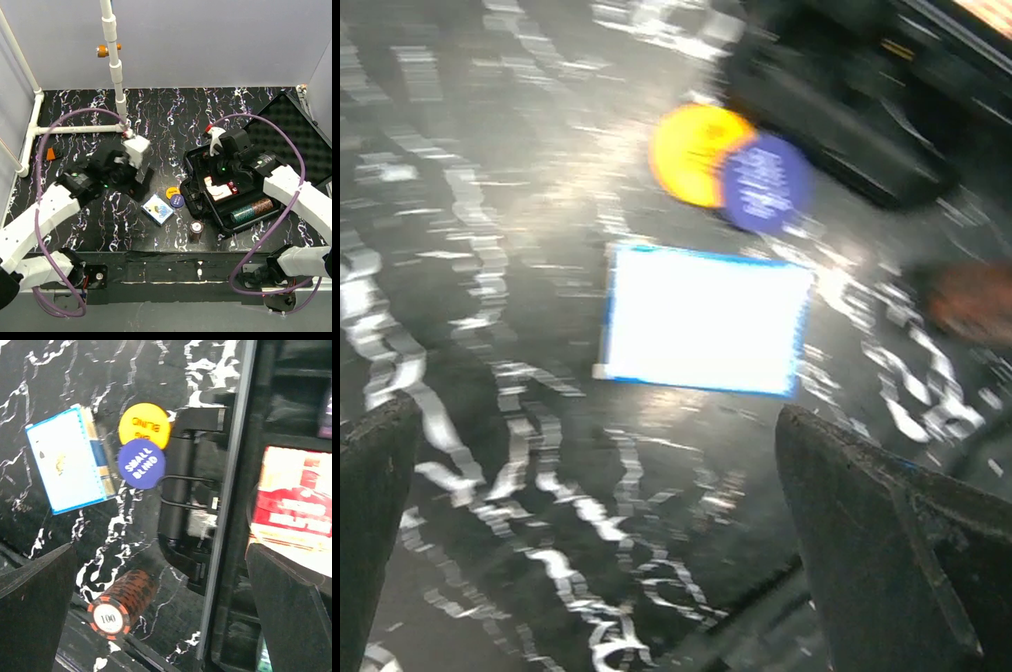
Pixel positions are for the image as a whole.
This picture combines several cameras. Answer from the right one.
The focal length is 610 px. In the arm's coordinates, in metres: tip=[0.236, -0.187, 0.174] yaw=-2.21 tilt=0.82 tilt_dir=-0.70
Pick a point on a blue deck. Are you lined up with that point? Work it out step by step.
Blue deck: at (707, 320)
Going straight down, the gripper lands at: (577, 357)
Error right in the image ≈ 0.061 m
Error up in the image ≈ 0.020 m
Image right, in the arm's axes = (cos(yaw), sin(yaw)) = (cos(-2.21), sin(-2.21)) = (-0.597, -0.803)
Image up, in the arm's axes = (-sin(yaw), cos(yaw)) = (0.803, -0.597)
Move = error right · image right + error up · image up = 0.061 · (-0.597, -0.803) + 0.020 · (0.803, -0.597) = (-0.020, -0.061) m
New position = tip + move = (0.236, -0.187) + (-0.020, -0.061) = (0.216, -0.248) m
Distance to move = √((-0.020)² + (-0.061)²) = 0.064 m
Lined up (within 0.02 m)? 0.064 ≥ 0.02, so no
